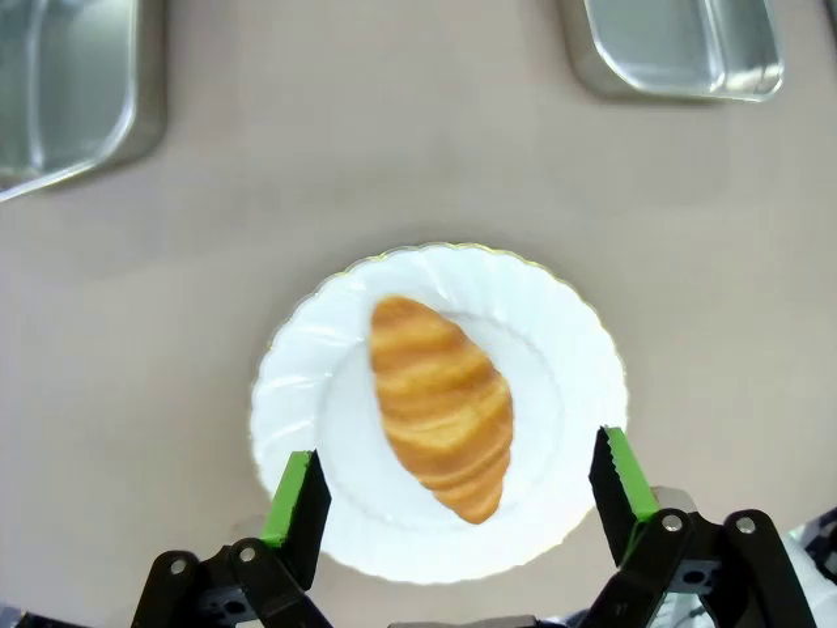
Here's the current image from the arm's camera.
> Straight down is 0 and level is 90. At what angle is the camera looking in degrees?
approx. 13°
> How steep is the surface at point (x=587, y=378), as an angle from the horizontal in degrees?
approx. 7°
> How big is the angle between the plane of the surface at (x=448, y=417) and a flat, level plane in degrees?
approx. 18°
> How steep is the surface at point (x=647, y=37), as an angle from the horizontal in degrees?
approx. 1°
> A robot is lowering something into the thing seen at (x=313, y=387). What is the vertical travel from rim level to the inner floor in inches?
approx. 0.4 inches
